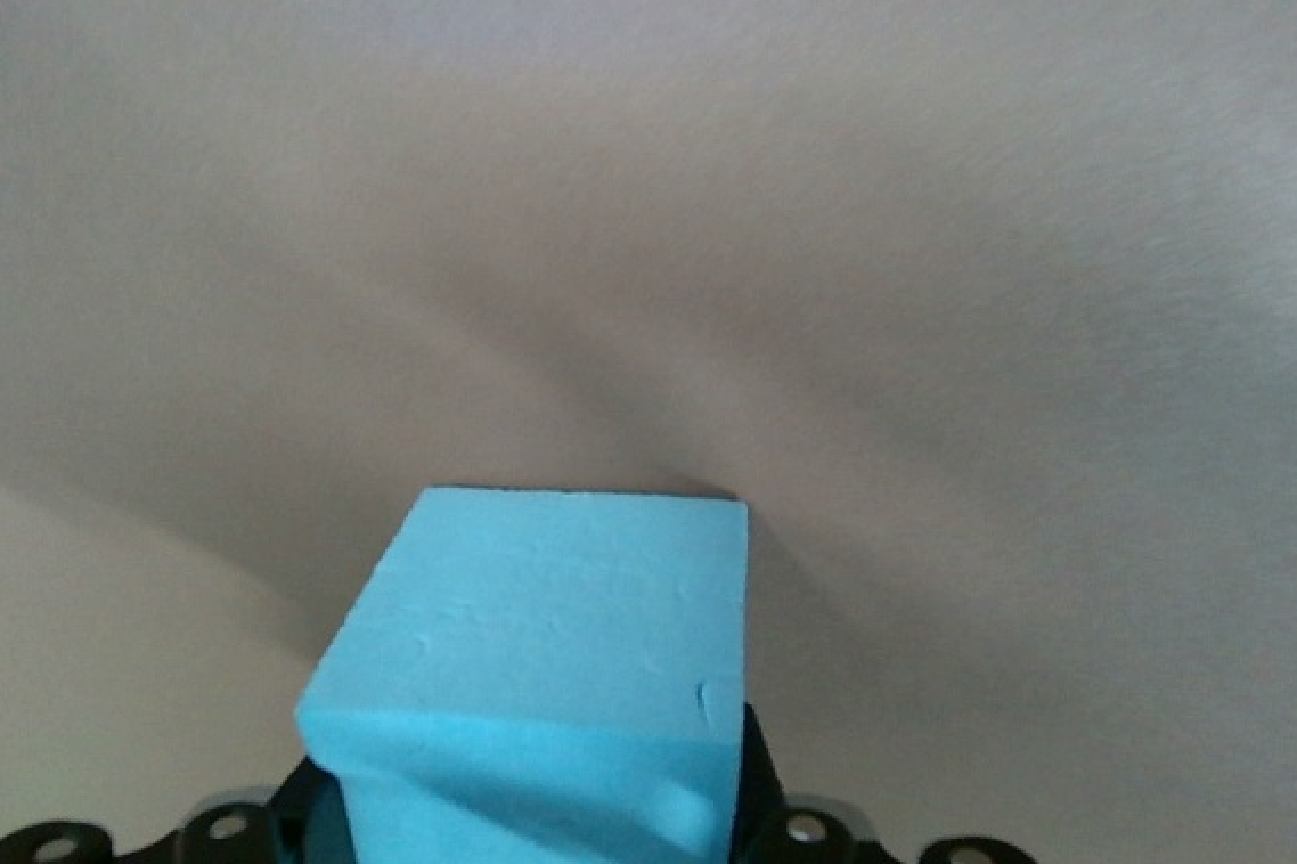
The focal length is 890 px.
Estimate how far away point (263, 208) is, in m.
0.150
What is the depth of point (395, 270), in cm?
15.1
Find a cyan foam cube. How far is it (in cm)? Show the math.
Position in the image: (523, 701)
Edges: (299, 726), (739, 738)
Apparent size = √((739 - 299)² + (738 - 726)²) = 440 px
True size ≈ 6.1 cm
Distance = focal length · true size / apparent size = 890 · 6.1 / 440 = 12.3 cm
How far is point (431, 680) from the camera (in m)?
0.125
